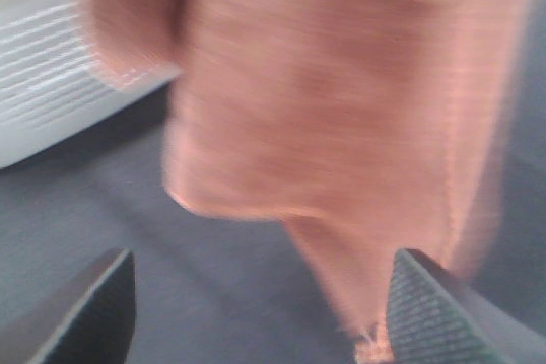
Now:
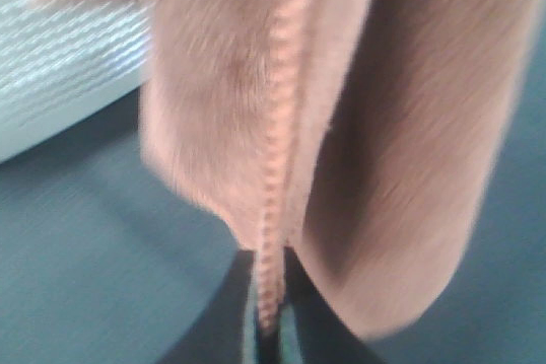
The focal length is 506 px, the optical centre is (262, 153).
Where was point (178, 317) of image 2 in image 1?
[156, 320]
